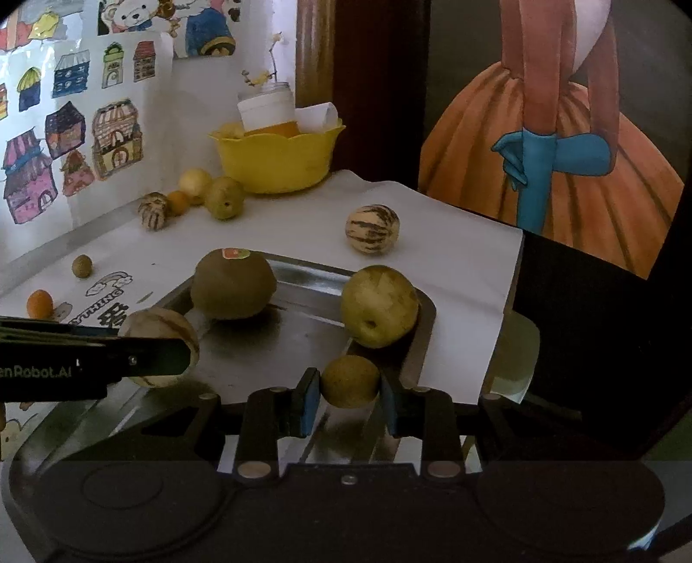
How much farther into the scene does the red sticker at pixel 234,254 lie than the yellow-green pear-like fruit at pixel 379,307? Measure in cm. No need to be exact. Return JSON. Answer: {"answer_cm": 3}
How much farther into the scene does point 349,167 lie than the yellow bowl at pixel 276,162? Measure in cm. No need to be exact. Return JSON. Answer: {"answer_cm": 20}
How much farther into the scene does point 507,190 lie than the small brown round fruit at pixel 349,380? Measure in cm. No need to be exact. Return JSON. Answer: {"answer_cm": 46}
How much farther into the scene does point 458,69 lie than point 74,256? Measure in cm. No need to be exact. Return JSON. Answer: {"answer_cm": 20}
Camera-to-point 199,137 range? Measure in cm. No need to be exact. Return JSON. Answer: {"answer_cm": 44}
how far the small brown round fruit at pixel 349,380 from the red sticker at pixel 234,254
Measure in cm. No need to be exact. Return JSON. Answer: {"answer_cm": 14}
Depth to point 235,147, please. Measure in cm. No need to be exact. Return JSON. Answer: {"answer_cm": 37}
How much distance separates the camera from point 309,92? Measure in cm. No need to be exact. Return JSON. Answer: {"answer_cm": 48}
